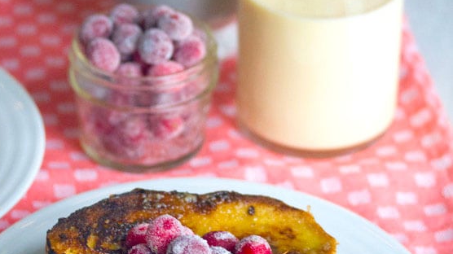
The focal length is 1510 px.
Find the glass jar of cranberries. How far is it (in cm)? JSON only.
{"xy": [142, 85], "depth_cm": 71.5}
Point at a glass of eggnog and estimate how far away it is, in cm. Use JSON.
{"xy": [318, 36], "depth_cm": 72.0}
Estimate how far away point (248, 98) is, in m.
0.762
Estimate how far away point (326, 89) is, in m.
0.737
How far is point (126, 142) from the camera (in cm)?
73.1
